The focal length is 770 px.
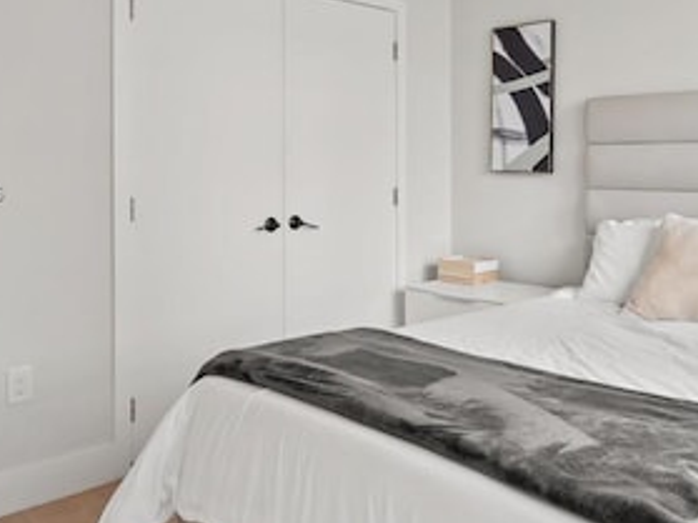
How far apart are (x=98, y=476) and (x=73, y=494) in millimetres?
102

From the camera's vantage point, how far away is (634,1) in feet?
11.0

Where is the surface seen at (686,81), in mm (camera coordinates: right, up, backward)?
(1505, 803, -3193)

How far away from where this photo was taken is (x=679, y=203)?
3.16 metres

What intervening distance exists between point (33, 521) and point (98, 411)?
1.39ft

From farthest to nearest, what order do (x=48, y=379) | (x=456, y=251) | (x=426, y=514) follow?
(x=456, y=251) → (x=48, y=379) → (x=426, y=514)

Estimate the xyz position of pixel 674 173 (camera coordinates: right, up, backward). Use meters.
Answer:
(1.42, 0.38, -3.16)

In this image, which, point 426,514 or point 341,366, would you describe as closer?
point 426,514

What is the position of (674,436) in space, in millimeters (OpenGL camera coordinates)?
(631, -339, -1443)

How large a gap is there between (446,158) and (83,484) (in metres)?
2.37

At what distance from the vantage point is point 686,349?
2.22 m

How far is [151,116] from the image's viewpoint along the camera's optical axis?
3.24 metres

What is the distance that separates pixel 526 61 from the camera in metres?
3.84

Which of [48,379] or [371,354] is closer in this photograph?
[371,354]

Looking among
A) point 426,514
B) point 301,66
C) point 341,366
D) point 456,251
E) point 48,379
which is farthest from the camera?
point 456,251

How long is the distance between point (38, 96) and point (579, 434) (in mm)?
2351

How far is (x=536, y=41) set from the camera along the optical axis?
12.4 feet

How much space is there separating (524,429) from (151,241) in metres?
2.15

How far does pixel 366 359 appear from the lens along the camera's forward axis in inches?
82.6

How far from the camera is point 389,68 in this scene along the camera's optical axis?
4.02 metres

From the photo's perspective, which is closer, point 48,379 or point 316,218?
point 48,379

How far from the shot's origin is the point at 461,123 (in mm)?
4284

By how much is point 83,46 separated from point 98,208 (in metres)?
0.61
